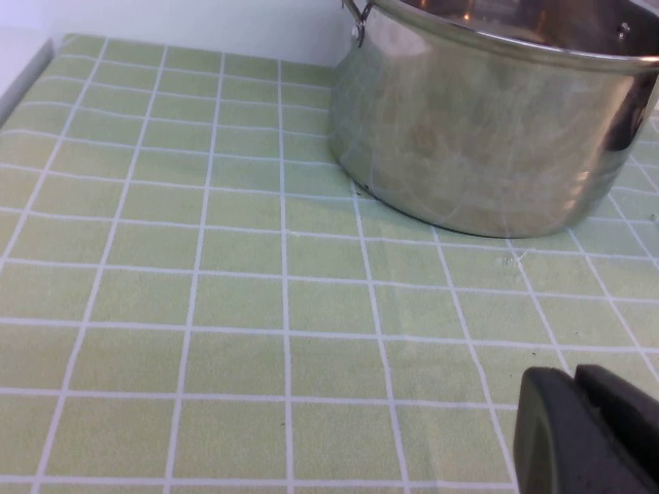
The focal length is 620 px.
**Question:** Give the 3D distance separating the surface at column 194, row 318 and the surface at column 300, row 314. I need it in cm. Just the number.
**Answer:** 5.5

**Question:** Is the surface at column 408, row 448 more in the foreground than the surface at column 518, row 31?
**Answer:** Yes

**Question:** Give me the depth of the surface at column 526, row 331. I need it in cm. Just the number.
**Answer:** 34.4

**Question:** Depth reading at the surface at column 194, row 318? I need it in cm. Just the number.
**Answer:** 31.6

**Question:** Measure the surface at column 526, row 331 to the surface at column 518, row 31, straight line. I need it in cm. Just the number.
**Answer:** 29.6

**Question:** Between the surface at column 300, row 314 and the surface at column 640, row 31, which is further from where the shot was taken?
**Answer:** surface at column 640, row 31

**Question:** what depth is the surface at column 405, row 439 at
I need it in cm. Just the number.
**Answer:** 27.8

